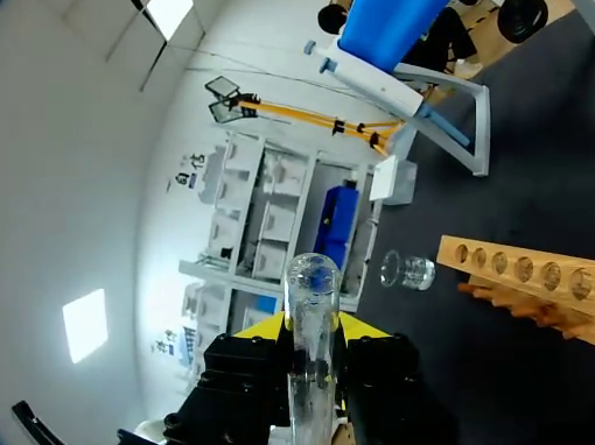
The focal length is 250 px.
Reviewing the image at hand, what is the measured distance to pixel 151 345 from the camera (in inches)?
93.20

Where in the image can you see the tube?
[310, 386]

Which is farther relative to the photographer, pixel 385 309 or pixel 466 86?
pixel 385 309

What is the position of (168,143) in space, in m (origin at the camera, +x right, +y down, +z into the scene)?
(-1.398, -0.844, 2.301)

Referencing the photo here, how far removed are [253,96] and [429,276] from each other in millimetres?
1891

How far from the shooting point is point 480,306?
251 millimetres

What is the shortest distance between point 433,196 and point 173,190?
2464 millimetres

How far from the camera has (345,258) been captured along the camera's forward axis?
72.05 inches

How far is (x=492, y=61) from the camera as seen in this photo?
37.94 inches

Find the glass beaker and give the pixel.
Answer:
[408,270]

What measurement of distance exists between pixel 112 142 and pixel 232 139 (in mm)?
1105

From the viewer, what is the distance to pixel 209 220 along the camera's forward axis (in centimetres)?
233.7

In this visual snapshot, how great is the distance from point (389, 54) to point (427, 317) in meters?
0.405

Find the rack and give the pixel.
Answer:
(543, 285)

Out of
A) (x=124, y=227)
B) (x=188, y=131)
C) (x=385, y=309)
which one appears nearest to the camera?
(x=385, y=309)

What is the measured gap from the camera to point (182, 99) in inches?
90.00

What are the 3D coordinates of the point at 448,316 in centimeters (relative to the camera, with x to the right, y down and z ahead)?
(23.4, 14.8, 31.2)

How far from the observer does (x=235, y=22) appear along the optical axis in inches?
89.26

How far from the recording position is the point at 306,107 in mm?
2279

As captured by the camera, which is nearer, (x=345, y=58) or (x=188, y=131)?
(x=345, y=58)
